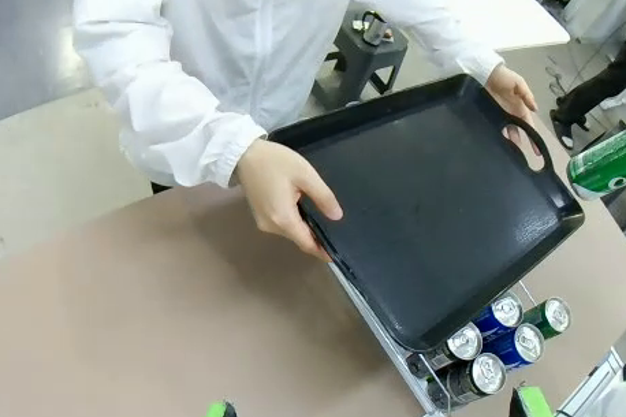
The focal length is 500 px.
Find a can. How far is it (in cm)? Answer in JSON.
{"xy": [619, 152], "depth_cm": 43.7}
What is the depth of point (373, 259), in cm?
52.6
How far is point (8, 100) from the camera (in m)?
1.56
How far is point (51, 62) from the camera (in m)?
1.70
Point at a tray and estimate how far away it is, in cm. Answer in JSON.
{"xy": [447, 208], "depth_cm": 59.3}
